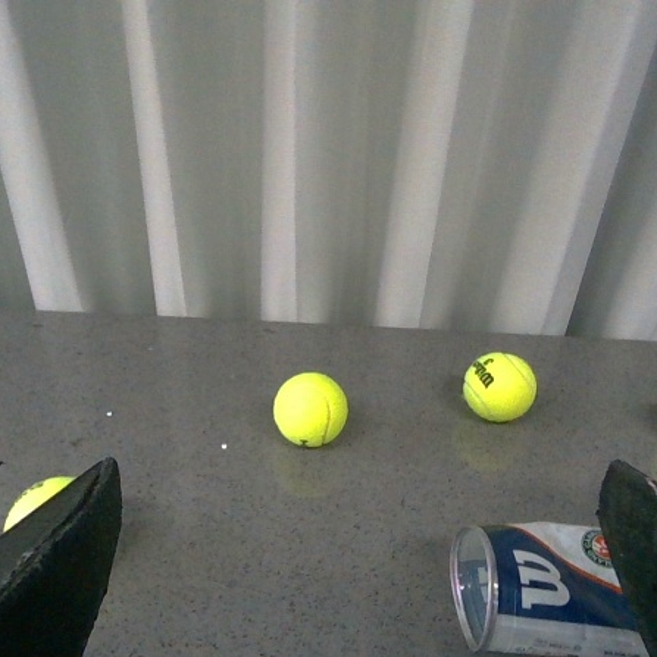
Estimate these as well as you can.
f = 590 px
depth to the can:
33.9 cm
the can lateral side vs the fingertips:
right
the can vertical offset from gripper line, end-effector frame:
21.4 cm down
